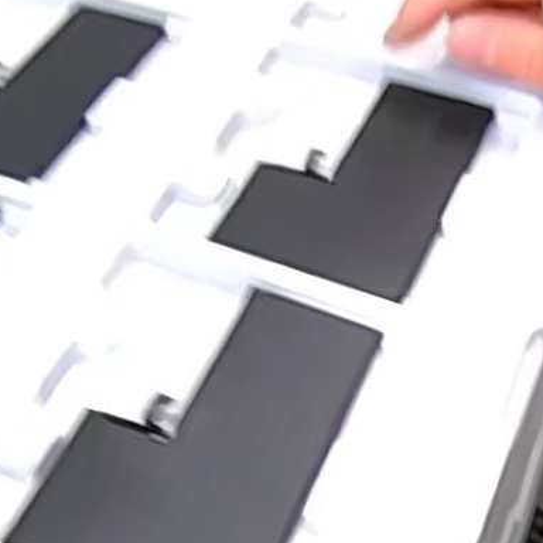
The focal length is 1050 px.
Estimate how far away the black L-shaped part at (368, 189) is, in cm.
33.8
